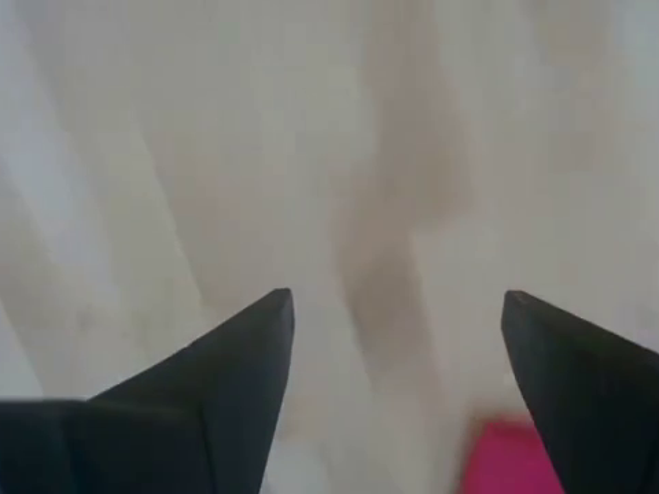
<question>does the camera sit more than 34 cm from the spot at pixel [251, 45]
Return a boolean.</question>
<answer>false</answer>
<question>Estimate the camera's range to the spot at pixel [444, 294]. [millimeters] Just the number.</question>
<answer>272</answer>
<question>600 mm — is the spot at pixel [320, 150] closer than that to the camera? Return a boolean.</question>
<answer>true</answer>
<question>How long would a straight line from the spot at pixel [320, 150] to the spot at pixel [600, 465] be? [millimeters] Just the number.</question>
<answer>214</answer>
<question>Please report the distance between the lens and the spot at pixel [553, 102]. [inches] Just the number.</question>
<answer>9.4</answer>
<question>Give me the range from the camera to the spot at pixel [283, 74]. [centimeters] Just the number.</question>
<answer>25.1</answer>
